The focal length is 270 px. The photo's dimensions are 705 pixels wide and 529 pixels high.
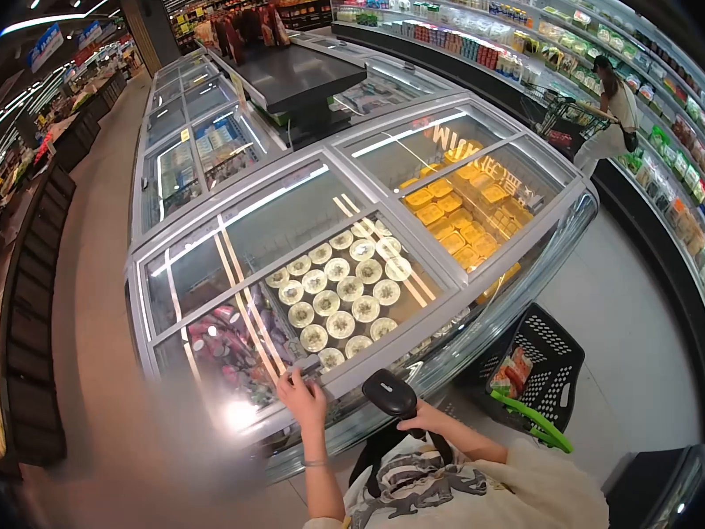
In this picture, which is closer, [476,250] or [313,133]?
[313,133]

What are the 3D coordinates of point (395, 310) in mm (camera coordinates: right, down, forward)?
(172, 184, 1075)

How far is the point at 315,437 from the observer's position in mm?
419

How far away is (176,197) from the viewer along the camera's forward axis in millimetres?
1286

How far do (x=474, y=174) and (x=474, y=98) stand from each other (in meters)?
0.400

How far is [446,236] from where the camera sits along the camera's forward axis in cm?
114.2

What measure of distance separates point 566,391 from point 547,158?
0.968m

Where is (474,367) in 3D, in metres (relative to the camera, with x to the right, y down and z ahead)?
(0.562, 0.473, 1.092)

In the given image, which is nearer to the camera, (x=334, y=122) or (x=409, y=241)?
(x=409, y=241)

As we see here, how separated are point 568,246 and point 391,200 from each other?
2.323 ft

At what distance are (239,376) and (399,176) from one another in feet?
3.401

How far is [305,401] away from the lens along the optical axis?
452mm

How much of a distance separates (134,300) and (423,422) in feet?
2.811

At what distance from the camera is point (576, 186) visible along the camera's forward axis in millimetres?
734

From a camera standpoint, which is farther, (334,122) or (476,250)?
(476,250)

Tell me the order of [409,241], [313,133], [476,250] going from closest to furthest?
[409,241]
[313,133]
[476,250]

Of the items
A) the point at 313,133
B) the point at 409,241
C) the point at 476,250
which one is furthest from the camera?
the point at 476,250

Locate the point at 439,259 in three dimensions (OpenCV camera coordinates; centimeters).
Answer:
(21.2, -1.1, 63.7)

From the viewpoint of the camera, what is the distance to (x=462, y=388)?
114.6cm

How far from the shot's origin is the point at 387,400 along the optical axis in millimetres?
419

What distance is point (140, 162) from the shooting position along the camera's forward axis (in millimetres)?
1052

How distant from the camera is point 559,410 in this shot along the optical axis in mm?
685

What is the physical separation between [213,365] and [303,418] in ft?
1.947
